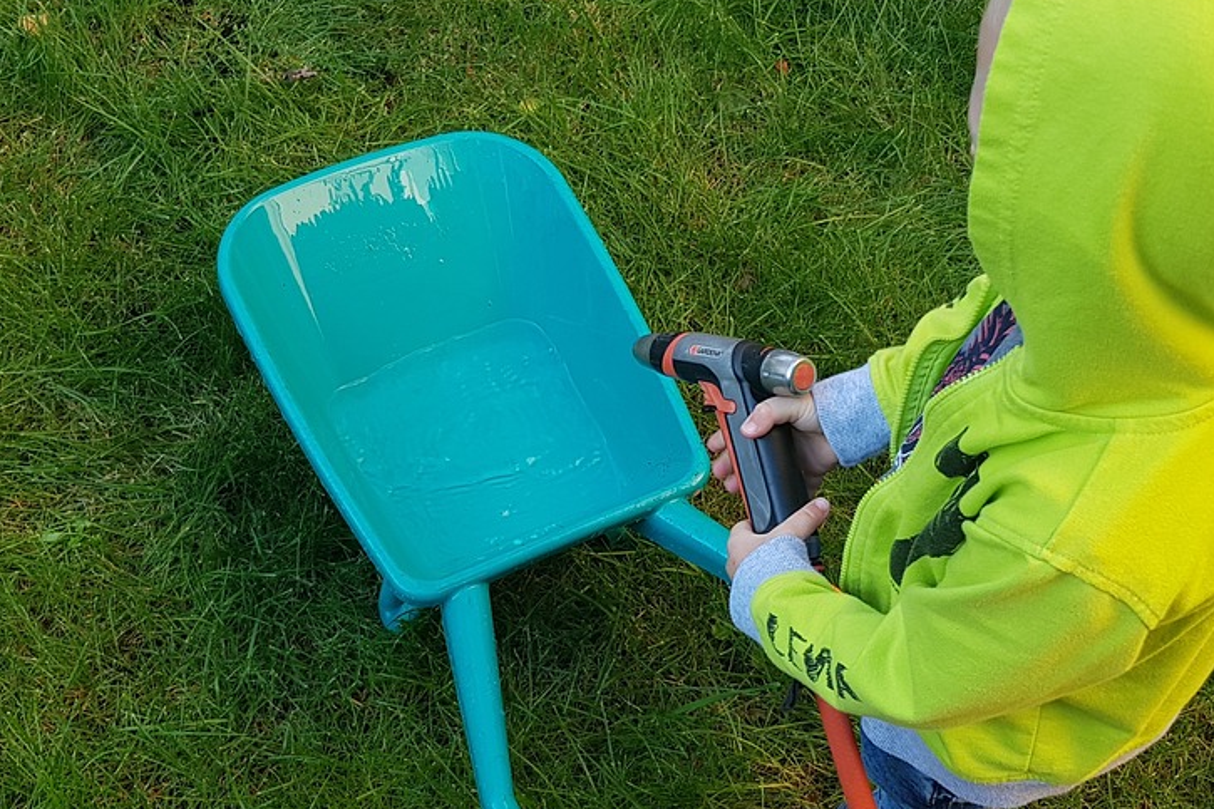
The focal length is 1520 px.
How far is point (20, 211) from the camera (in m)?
1.518
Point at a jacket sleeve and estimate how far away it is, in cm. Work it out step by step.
Position in the image: (953, 638)
Edge pixels: (761, 642), (1146, 628)
Size in the image = √((1146 − 761)² + (642 − 628)²) = 385 px
Physical size ≈ 20.4 cm
Depth = focal length × physical size ÷ size in the image = 1520 × 20.4 ÷ 385 = 80.5 cm
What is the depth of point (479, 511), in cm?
137.8
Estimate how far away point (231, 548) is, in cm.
137.6
